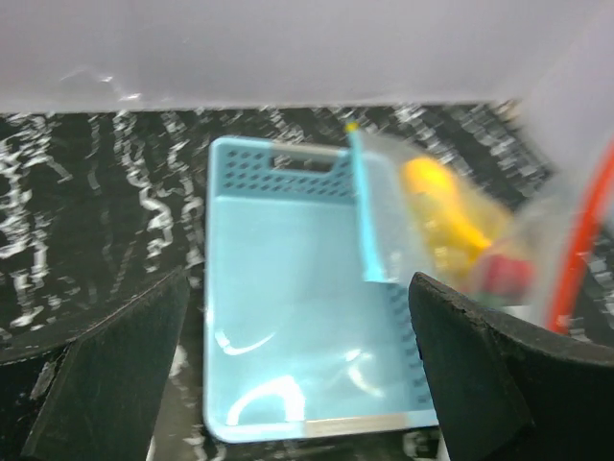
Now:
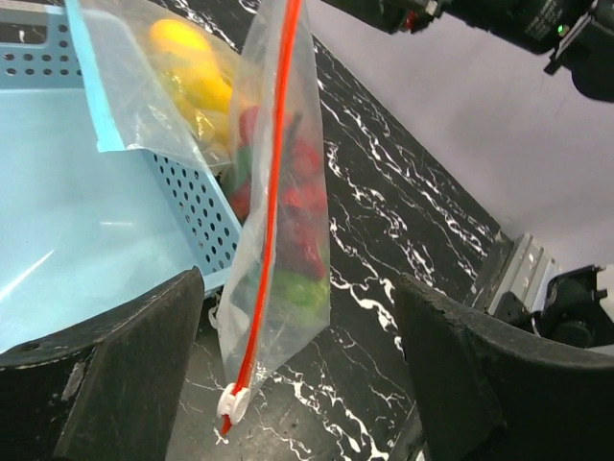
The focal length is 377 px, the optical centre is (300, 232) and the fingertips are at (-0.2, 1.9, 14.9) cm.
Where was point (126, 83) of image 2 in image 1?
[387, 220]
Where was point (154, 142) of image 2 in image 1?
[405, 280]
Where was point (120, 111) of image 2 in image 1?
[381, 247]
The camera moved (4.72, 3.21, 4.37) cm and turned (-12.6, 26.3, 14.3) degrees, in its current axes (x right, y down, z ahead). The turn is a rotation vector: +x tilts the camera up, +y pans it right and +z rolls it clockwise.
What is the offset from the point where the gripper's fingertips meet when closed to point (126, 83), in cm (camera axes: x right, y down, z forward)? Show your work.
Match in image 1: (387, 220)
Lens distortion: small
Without the rotation = (387, 220) rotated by (12.6, -26.3, -14.3) degrees = (195, 134)
Parallax in x = 195 - 126 = 69 px
Pixels from centre = 195 - 300 = -105 px
Depth = (focal length × move right - pixels from centre × move ahead) / parallax = (377 × 4.72 - (-105) × 4.37) / 69 = (1779.44 - (-458.85)) / 69 = 2238.29 / 69 = 32.4 cm
Right of the camera ≈ -15.2 cm
Down from the camera ≈ -13.1 cm
Offset = (right, down, depth) - fingertips = (-15.2, -13.1, 32.4) - (-0.2, 1.9, 14.9) = (-15.0, -15.0, 17.5) cm
Would the fingertips close on that exact spot? no
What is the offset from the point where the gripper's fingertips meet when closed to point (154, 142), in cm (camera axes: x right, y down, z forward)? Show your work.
Match in image 1: (405, 280)
Lens distortion: small
Without the rotation = (405, 280) rotated by (12.6, -26.3, -14.3) degrees = (228, 191)
Parallax in x = 228 - 154 = 74 px
Pixels from centre = 228 - 300 = -72 px
Depth = (focal length × move right - pixels from centre × move ahead) / parallax = (377 × 4.72 - (-72) × 4.37) / 74 = (1779.44 - (-314.64)) / 74 = 2094.08 / 74 = 28.3 cm
Right of the camera = (x - centre x) × depth / focal length = (154 - 300) × 28.3 / 377 = -11.0 cm
Down from the camera = (y - centre y) × depth / focal length = (142 - 232) × 28.3 / 377 = -6.8 cm
Offset = (right, down, depth) - fingertips = (-11.0, -6.8, 28.3) - (-0.2, 1.9, 14.9) = (-10.8, -8.7, 13.4) cm
Would the fingertips close on that exact spot? no
